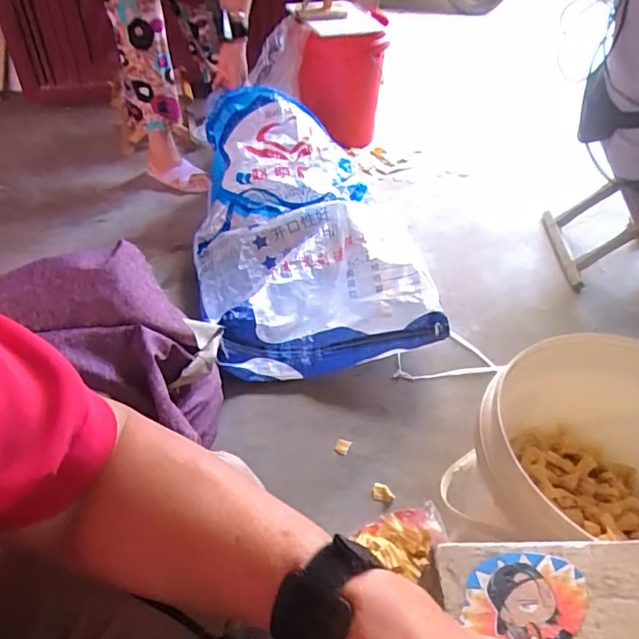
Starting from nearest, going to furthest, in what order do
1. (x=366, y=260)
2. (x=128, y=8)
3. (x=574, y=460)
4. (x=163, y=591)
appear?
(x=163, y=591)
(x=574, y=460)
(x=366, y=260)
(x=128, y=8)

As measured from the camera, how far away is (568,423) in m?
0.733

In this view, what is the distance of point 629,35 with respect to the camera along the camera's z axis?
957 millimetres

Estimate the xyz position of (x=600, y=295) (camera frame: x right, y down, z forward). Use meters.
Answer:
(0.692, -0.059, 1.312)

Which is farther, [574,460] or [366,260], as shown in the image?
[366,260]

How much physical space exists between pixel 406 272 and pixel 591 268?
1.839 ft

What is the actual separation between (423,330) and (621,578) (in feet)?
2.214

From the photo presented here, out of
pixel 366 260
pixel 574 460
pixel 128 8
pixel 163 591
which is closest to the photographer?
pixel 163 591

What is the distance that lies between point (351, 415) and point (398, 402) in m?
0.095

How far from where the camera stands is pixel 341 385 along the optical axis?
1022 millimetres

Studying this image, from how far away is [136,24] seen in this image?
124.9 centimetres

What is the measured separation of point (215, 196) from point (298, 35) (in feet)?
1.839

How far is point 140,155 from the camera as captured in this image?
1625 mm

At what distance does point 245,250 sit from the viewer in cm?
111.8

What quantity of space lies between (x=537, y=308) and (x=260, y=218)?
0.660 meters

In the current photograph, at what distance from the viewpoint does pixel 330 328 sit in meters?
1.060

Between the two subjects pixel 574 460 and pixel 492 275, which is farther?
pixel 492 275

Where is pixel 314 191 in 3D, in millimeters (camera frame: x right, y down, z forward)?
(-11, -299, 1248)

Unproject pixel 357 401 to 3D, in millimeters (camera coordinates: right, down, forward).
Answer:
(73, 155, 1008)

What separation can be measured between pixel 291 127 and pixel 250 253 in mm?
423

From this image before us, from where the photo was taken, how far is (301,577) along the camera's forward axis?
24.2 centimetres

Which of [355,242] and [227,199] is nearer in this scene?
[355,242]

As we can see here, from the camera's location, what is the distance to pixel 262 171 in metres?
1.235
